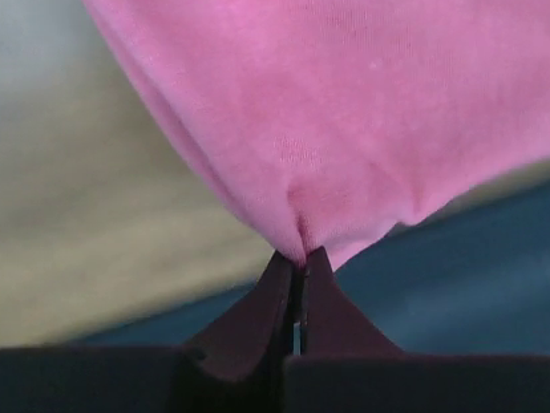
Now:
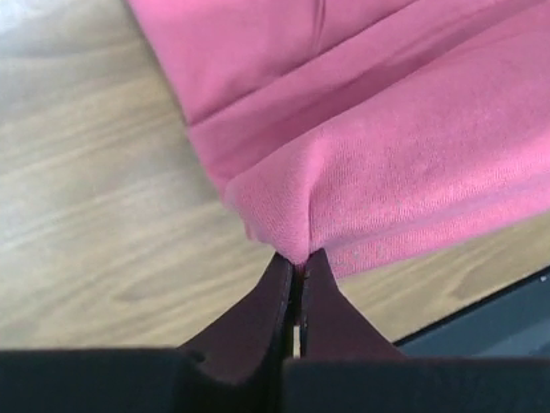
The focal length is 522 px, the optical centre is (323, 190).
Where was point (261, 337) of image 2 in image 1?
on the gripper
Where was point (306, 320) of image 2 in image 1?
on the gripper
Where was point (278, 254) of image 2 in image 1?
on the gripper
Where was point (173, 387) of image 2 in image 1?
on the gripper
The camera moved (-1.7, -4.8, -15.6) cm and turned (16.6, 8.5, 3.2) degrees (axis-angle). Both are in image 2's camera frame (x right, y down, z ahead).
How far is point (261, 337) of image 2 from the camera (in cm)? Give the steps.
Same point in image 1: it moves with the camera, so can't triangulate
Depth by eye ≈ 8.2 cm
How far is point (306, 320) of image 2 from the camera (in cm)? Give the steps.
Same point in image 1: it moves with the camera, so can't triangulate
Depth by eye ≈ 9.1 cm
